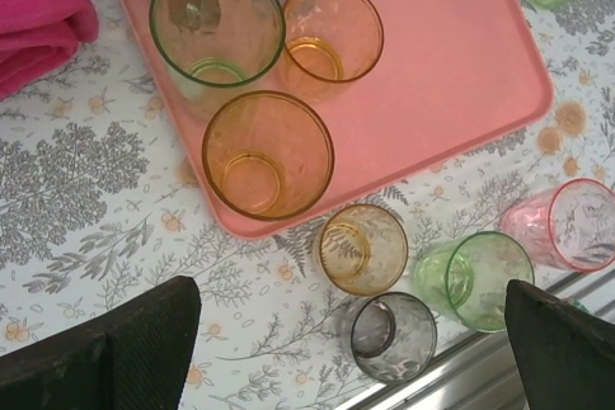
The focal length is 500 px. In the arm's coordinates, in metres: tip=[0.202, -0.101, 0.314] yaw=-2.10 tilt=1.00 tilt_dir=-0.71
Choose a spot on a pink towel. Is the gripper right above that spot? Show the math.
Pink towel: at (18, 12)
Going straight down, the gripper lands at: (260, 283)
Offset right in the image ~ -0.178 m
Offset up in the image ~ 0.188 m
Image right, in the arm's axes = (cos(yaw), sin(yaw)) = (cos(-2.10), sin(-2.10)) = (-0.505, -0.863)
Image up, in the arm's axes = (-sin(yaw), cos(yaw)) = (0.863, -0.505)
Move = offset right * image right + offset up * image up = -0.178 * (-0.505, -0.863) + 0.188 * (0.863, -0.505) = (0.252, 0.059) m
Target = tip + move = (0.202, -0.101) + (0.252, 0.059) = (0.454, -0.042) m
Length of the move = sqrt(0.252**2 + 0.059**2) = 0.259 m
Lined up (within 0.02 m)? 0.259 >= 0.02, so no
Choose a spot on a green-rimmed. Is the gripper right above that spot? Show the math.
Green-rimmed: at (461, 278)
Going straight down, the gripper lands at: (260, 283)
Offset right in the image ~ 0.195 m
Offset up in the image ~ 0.004 m
Image right, in the arm's axes = (cos(yaw), sin(yaw)) = (cos(-2.10), sin(-2.10)) = (-0.505, -0.863)
Image up, in the arm's axes = (-sin(yaw), cos(yaw)) = (0.863, -0.505)
Move = offset right * image right + offset up * image up = 0.195 * (-0.505, -0.863) + 0.004 * (0.863, -0.505) = (-0.095, -0.170) m
Target = tip + move = (0.202, -0.101) + (-0.095, -0.170) = (0.107, -0.271) m
Length of the move = sqrt((-0.095)**2 + (-0.170)**2) = 0.195 m
Lined up (within 0.02 m)? 0.195 >= 0.02, so no
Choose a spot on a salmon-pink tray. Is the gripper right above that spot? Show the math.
Salmon-pink tray: at (459, 79)
Going straight down, the gripper lands at: (260, 283)
Offset right in the image ~ 0.199 m
Offset up in the image ~ 0.209 m
Image right, in the arm's axes = (cos(yaw), sin(yaw)) = (cos(-2.10), sin(-2.10)) = (-0.505, -0.863)
Image up, in the arm's axes = (-sin(yaw), cos(yaw)) = (0.863, -0.505)
Move = offset right * image right + offset up * image up = 0.199 * (-0.505, -0.863) + 0.209 * (0.863, -0.505) = (0.080, -0.277) m
Target = tip + move = (0.202, -0.101) + (0.080, -0.277) = (0.282, -0.378) m
Length of the move = sqrt(0.080**2 + (-0.277)**2) = 0.288 m
Lined up (within 0.02 m)? 0.288 >= 0.02, so no
